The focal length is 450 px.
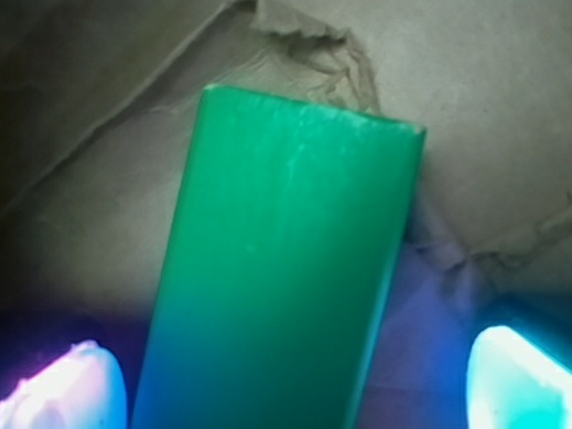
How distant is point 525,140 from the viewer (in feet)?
0.252

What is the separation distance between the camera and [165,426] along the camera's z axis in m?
0.071

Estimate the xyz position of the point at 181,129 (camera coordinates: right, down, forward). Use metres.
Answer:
(-0.021, -0.017, 0.087)

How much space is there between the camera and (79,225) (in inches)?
3.59

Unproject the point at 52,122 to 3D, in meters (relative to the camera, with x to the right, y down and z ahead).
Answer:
(-0.049, -0.019, 0.090)

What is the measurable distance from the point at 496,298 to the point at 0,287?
0.100 meters

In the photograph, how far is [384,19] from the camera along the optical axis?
0.081 m

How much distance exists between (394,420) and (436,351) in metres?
0.015

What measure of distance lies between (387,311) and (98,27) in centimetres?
8.0

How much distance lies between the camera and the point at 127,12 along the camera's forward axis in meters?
0.086

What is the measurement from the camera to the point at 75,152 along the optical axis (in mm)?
90

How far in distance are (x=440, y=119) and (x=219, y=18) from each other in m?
0.046

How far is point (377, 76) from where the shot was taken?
81 millimetres

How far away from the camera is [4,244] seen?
0.307ft

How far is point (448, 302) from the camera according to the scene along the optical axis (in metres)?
0.080

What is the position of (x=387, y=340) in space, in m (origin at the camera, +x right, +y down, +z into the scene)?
(0.018, 0.023, 0.082)

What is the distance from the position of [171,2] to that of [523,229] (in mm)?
79
